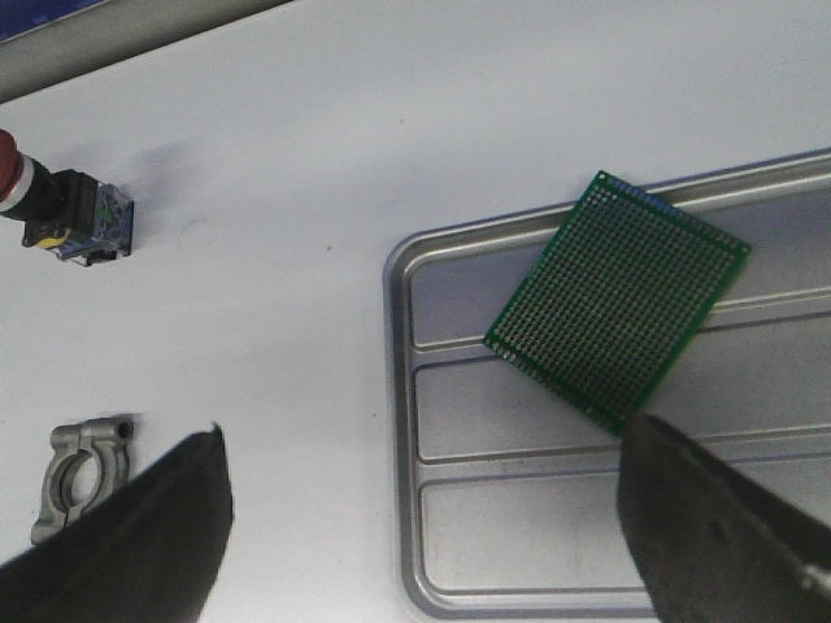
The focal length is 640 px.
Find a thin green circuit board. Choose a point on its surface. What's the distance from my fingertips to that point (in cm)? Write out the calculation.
Where the fingertips would meet: pixel (427, 472), depth ~ 11.7 cm
Thin green circuit board: pixel (625, 284), depth ~ 23.7 cm
Ahead = object depth - fingertip depth = 23.7 - 11.7 = 12.0 cm
Right of the fingertips ~ 7.6 cm
Down from the fingertips ~ -3.6 cm
Straight-line distance = sqrt(ahead**2 + right**2 + down**2) = sqrt(12.0**2 + 7.6**2 + (-3.6)**2) = 14.7 cm
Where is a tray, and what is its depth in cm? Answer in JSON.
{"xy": [507, 474], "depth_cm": 23.4}
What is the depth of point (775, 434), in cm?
20.9
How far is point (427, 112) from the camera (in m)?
0.30
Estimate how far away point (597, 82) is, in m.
0.28
